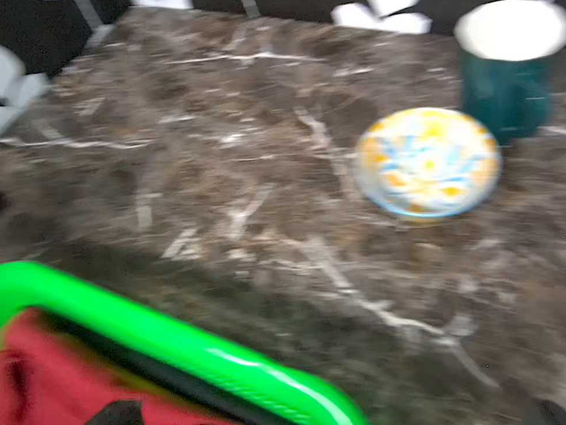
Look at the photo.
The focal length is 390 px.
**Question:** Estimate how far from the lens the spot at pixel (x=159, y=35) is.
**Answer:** The spot at pixel (x=159, y=35) sits about 68.5 centimetres away.

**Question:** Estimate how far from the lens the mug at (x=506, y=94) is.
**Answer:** The mug at (x=506, y=94) sits about 31.5 centimetres away.

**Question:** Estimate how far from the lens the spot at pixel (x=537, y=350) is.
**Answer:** The spot at pixel (x=537, y=350) sits about 28.0 centimetres away.

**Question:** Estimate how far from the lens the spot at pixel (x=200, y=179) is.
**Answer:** The spot at pixel (x=200, y=179) sits about 47.2 centimetres away.

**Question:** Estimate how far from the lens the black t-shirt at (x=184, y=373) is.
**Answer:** The black t-shirt at (x=184, y=373) sits about 27.1 centimetres away.

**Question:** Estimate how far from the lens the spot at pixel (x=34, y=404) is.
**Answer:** The spot at pixel (x=34, y=404) sits about 30.2 centimetres away.

